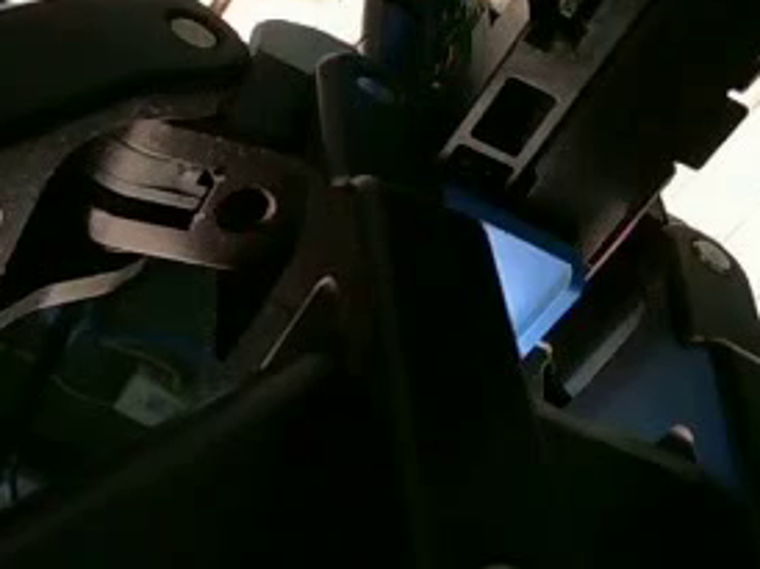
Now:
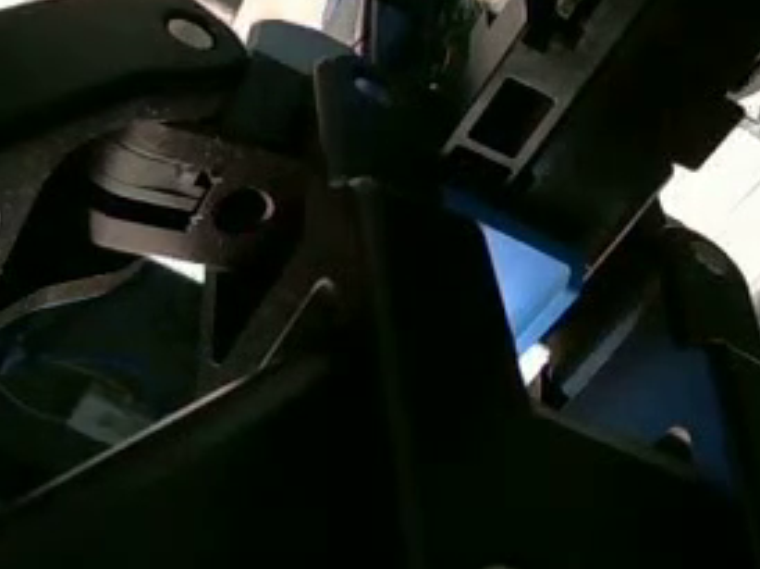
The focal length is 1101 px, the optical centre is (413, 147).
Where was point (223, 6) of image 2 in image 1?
out of view
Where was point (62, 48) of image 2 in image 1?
on the gripper
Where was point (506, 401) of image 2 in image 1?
on the gripper
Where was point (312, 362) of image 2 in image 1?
on the gripper
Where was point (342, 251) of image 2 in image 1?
on the gripper
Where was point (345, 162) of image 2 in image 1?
on the gripper
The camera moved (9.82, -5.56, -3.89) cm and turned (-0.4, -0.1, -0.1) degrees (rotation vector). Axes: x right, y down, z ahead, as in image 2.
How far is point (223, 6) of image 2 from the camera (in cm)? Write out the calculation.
In image 1: out of view, so can't triangulate
Depth by eye: about 35.1 cm
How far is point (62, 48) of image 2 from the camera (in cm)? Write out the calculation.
In image 1: it moves with the camera, so can't triangulate
Depth by eye: about 9.9 cm
